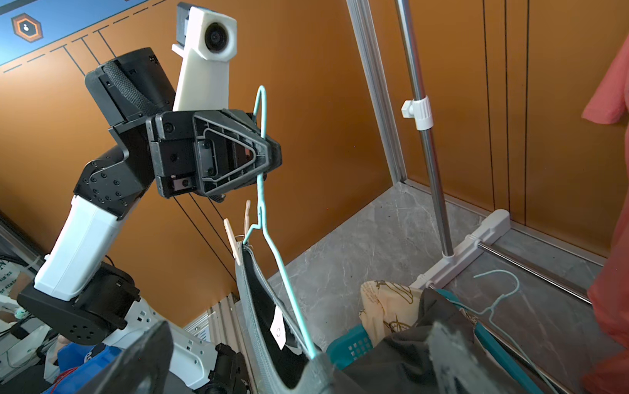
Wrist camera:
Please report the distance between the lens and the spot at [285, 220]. ~86.1 cm
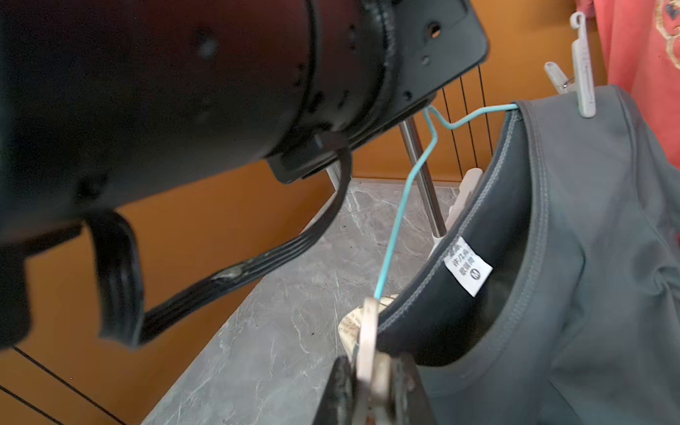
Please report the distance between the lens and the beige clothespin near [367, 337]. ~10.0 cm
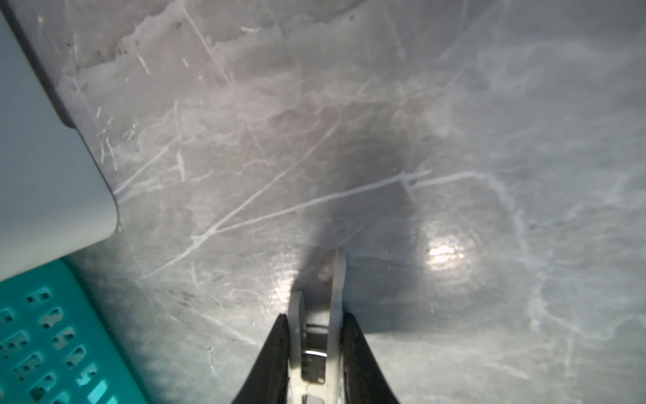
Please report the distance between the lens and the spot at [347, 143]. ~7.8 cm
